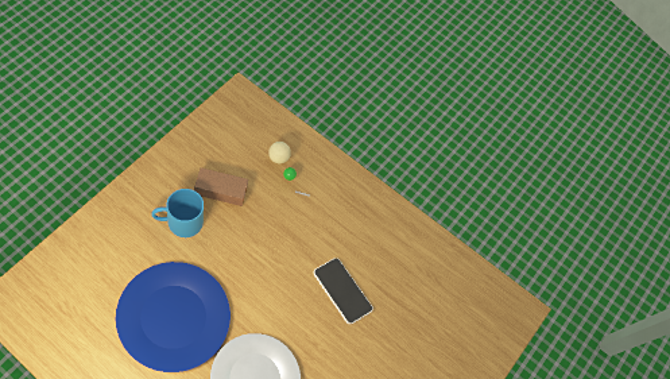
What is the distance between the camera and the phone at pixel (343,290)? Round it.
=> ~1.5 m
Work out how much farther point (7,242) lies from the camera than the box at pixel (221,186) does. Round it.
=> ~0.5 m
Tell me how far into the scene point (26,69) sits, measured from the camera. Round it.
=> ~2.4 m
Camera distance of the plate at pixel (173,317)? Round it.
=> ~1.4 m
